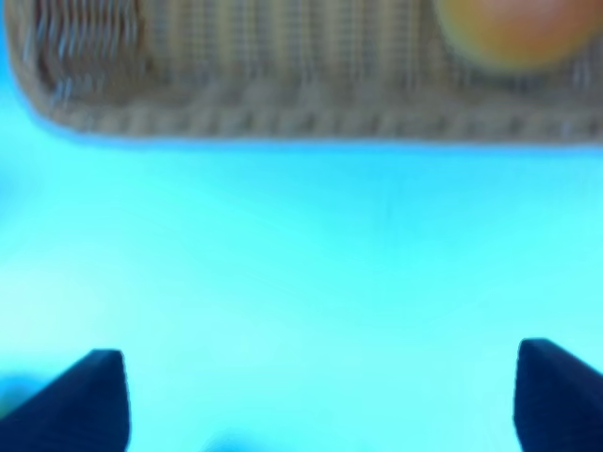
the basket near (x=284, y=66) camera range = 0.271 metres
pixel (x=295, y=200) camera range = 0.282 metres
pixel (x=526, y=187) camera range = 0.272 metres
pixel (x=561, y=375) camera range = 0.105 metres
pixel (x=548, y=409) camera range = 0.111 metres
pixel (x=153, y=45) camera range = 0.277 metres
